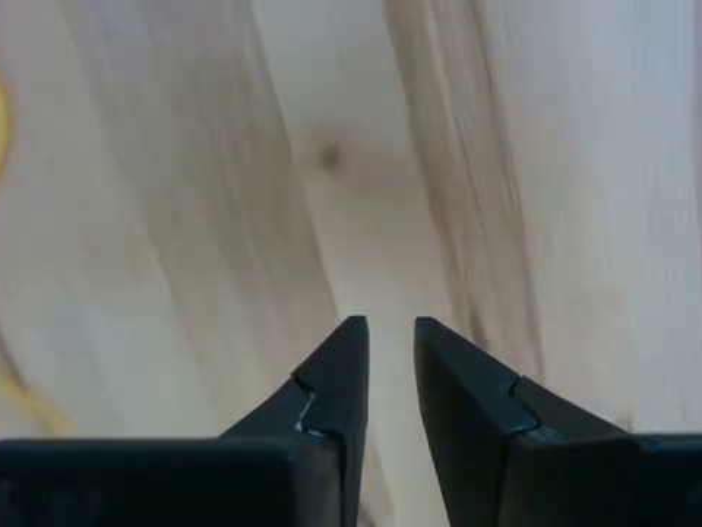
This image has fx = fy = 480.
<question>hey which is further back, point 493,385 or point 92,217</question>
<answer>point 92,217</answer>
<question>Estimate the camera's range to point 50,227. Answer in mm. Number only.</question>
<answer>127</answer>
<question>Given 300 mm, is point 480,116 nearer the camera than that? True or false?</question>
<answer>True</answer>
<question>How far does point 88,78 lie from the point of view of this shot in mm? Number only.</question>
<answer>117</answer>
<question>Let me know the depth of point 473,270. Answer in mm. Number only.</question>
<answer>139</answer>
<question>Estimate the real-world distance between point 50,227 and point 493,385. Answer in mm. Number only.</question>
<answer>118</answer>
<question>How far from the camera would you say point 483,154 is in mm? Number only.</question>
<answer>130</answer>
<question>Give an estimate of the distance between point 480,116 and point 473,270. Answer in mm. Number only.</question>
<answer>43</answer>
